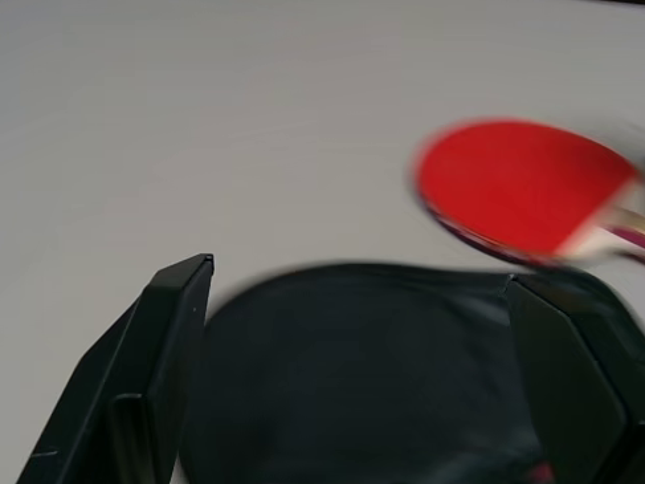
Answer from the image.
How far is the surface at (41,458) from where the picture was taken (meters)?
Approximately 0.066 meters.

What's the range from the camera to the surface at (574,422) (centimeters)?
Approximately 9.4 centimeters.

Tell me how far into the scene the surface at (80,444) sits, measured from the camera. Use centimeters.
Approximately 6.9 centimeters.

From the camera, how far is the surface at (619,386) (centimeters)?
Approximately 8.4 centimeters.

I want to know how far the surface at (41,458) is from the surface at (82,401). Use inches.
Approximately 0.4 inches.

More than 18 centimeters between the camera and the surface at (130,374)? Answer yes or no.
No.

